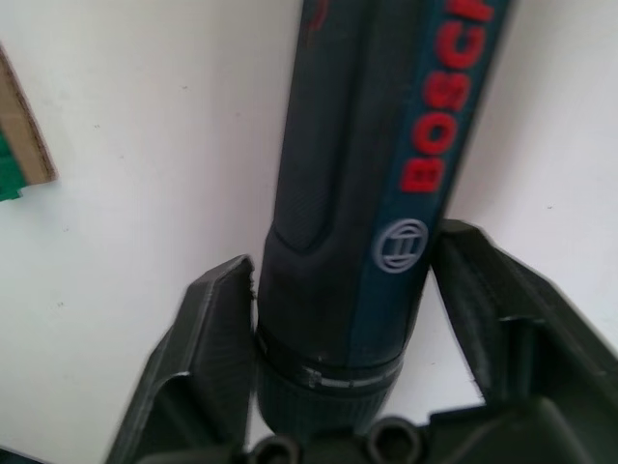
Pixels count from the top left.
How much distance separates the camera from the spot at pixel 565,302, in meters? 0.066 m, roughly.
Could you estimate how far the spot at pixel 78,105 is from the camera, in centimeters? It's about 11.5 cm away.
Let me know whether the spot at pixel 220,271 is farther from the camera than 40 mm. Yes
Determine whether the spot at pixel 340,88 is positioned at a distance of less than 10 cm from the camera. Yes
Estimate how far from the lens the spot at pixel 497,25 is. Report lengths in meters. 0.064 m or so.
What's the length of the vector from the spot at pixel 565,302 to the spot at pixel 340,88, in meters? Roughly 0.055 m in a straight line.
